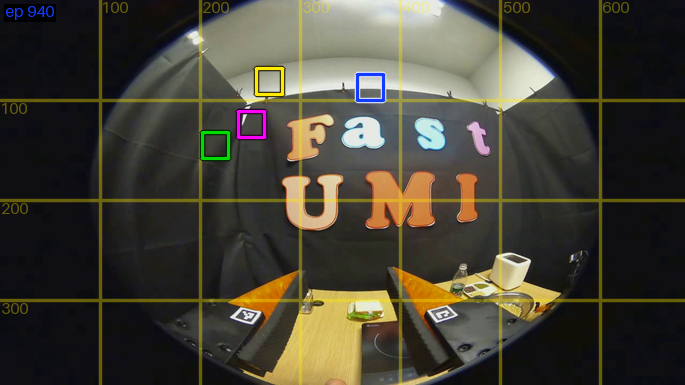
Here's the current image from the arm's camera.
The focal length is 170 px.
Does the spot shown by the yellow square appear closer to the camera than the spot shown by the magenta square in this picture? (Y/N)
N
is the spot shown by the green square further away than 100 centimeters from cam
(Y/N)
N
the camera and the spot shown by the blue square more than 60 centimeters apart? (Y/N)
Y
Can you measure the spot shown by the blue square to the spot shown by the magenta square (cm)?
The distance separating the spot shown by the blue square and the spot shown by the magenta square is roughly 92.8 centimeters.
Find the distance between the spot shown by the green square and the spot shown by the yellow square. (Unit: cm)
The distance from the spot shown by the green square to the spot shown by the yellow square is 102.7 centimeters.
